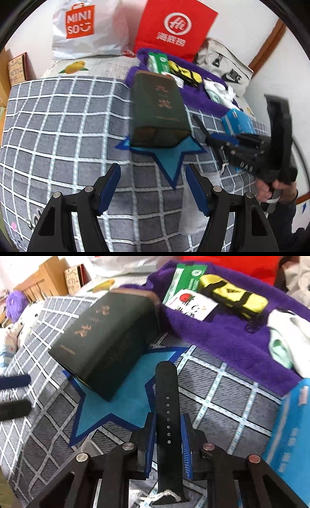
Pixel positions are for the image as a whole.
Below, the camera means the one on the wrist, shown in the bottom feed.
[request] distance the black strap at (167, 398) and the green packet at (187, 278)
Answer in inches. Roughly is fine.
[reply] They're about 8 in apart.
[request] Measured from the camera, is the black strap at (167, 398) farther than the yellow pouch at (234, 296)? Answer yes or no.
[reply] no
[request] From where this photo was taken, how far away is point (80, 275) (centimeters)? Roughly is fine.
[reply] 55 cm or so.
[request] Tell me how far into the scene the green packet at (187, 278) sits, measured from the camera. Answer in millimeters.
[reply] It's roughly 206 mm from the lens.
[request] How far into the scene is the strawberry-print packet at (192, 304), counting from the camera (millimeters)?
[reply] I'd say 186 mm.
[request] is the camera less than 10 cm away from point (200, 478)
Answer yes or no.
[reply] yes
